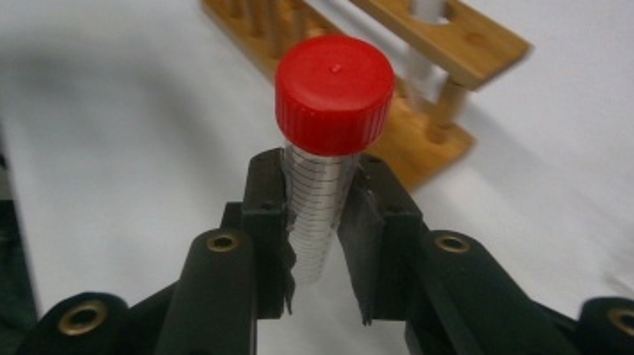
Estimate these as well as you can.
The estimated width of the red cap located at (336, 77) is 1.6 cm.
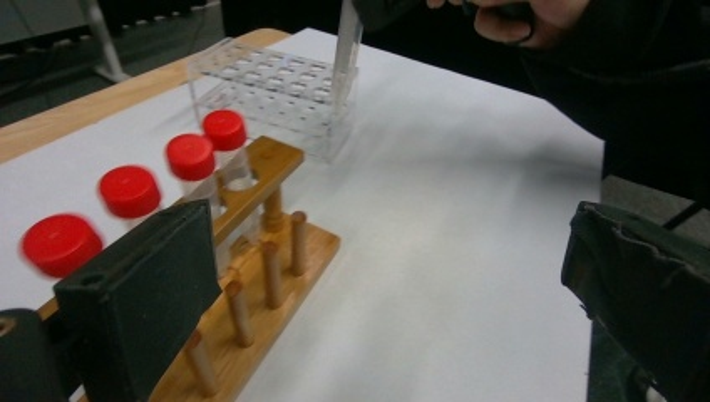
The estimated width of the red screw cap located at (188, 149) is 1.9 cm.
